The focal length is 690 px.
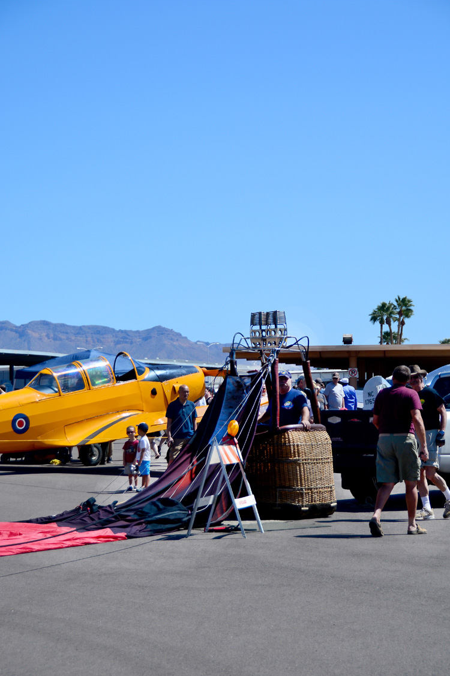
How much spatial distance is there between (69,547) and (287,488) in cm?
264

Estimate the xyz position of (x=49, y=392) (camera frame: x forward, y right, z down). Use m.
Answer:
(15.01, -3.79, 1.19)

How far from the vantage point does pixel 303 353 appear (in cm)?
949

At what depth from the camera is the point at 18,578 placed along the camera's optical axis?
222 inches

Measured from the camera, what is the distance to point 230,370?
1027 cm

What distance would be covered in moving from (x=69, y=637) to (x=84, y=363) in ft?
38.9

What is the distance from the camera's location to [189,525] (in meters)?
7.49

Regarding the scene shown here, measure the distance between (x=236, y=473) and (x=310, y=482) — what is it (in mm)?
891

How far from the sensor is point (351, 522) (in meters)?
8.49

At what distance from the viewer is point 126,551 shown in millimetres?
6663

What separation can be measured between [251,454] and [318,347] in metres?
25.0

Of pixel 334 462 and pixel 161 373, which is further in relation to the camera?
pixel 161 373

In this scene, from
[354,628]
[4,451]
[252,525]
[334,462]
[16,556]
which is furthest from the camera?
[4,451]

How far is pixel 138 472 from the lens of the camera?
1156 cm

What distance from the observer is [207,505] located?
7968 millimetres

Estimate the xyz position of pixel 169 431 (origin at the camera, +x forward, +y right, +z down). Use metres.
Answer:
(11.65, -0.93, 1.57)

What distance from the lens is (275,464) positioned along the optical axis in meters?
8.24

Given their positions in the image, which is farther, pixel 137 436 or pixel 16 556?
pixel 137 436

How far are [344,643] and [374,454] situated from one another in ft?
19.0

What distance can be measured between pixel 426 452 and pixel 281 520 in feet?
6.27

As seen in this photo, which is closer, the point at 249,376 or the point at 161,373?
the point at 249,376

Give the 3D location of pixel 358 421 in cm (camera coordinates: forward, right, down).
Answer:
(984, 190, 119)

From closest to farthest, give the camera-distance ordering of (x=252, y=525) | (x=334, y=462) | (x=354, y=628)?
(x=354, y=628)
(x=252, y=525)
(x=334, y=462)
